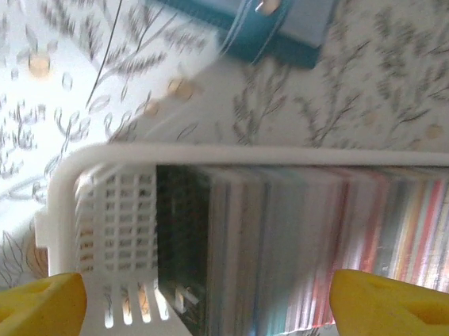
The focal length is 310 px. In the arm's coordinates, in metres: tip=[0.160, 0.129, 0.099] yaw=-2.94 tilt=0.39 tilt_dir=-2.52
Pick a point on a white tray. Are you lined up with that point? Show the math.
White tray: at (100, 216)
Where the gripper would land: (151, 194)
Offset right in the image ≈ -0.027 m
Offset up in the image ≈ -0.010 m
Image right, in the arm's axes = (cos(yaw), sin(yaw)) = (cos(-2.94), sin(-2.94)) = (-0.980, -0.200)
Image up, in the arm's axes = (-sin(yaw), cos(yaw)) = (0.200, -0.980)
Move = offset right × image right + offset up × image up = -0.027 × (-0.980, -0.200) + (-0.010) × (0.200, -0.980) = (0.024, 0.015) m
Goal = tip + move = (0.160, 0.129) + (0.024, 0.015) = (0.184, 0.144) m
Length of the move = √(0.024² + 0.015²) = 0.028 m
Lined up (within 0.02 m)? 0.028 ≥ 0.02, so no
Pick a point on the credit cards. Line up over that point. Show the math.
Credit cards: at (290, 248)
Where the gripper would land: (151, 194)
Offset right in the image ≈ 0.052 m
Offset up in the image ≈ -0.016 m
Image right, in the arm's axes = (cos(yaw), sin(yaw)) = (cos(-2.94), sin(-2.94)) = (-0.980, -0.200)
Image up, in the arm's axes = (-sin(yaw), cos(yaw)) = (0.200, -0.980)
Move = offset right × image right + offset up × image up = 0.052 × (-0.980, -0.200) + (-0.016) × (0.200, -0.980) = (-0.054, 0.005) m
Goal = tip + move = (0.160, 0.129) + (-0.054, 0.005) = (0.106, 0.134) m
Length of the move = √((-0.054)² + 0.005²) = 0.054 m
Lined up before the move (within 0.02 m)? 0.054 ≥ 0.02, so no
